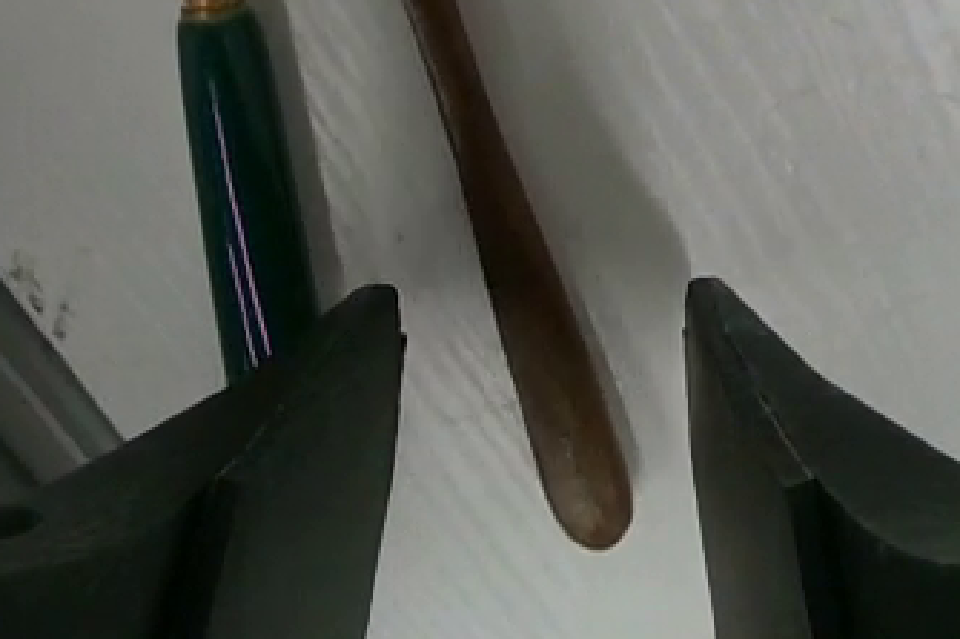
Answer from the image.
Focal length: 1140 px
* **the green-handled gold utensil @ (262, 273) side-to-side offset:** Left 3.7 centimeters.
